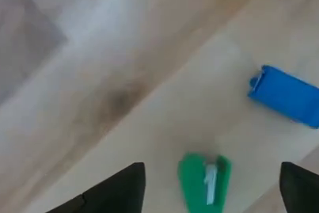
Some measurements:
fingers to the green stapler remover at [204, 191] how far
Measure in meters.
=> Estimated at 0.022 meters.
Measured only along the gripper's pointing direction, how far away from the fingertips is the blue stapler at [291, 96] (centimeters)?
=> Roughly 2.2 centimeters ahead of the tips.
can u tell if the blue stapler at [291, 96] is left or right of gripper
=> Right, judging by the image.
